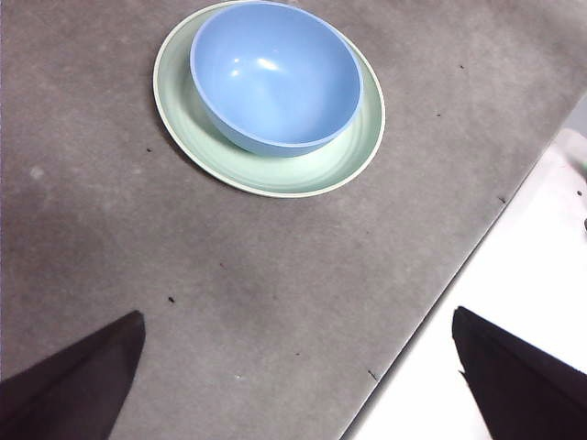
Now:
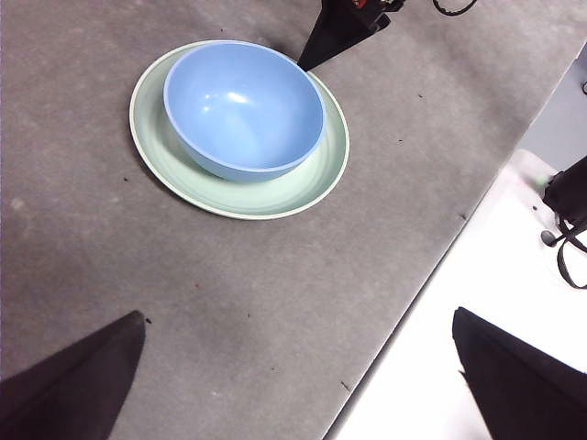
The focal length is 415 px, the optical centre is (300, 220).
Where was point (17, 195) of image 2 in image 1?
[37, 164]
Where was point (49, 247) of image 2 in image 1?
[70, 219]
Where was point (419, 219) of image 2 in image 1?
[456, 202]
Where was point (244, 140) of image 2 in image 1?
[273, 111]
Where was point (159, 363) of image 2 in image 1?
[181, 344]
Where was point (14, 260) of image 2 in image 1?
[33, 232]
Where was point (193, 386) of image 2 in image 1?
[217, 368]
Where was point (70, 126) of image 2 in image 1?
[90, 91]
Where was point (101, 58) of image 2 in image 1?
[123, 17]
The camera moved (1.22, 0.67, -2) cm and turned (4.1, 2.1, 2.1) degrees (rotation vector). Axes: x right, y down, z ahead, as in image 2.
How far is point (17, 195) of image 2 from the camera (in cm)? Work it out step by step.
In image 1: (37, 164)
Lens distortion: small
Corrected for the turn = (37, 164) rotated by (-4.1, -2.1, -2.1) degrees = (16, 203)
Disparity in y = 203 - 195 = 8 px, too small to triangulate
Depth ≈ 32.1 cm
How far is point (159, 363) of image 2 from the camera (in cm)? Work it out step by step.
In image 1: (181, 344)
Lens distortion: small
Corrected for the turn = (181, 344) rotated by (-4.1, -2.1, -2.1) degrees = (167, 384)
Disparity in y = 384 - 363 = 21 px
Pixels from centre = 384 - 220 = 164 px
Depth = (focal length · move down - pixels from centre · move ahead) / disparity = (415 · 0.67 - 164 · (-2)) / 21 = (278.05 - (-328)) / 21 = 606.05 / 21 = 28.9 cm
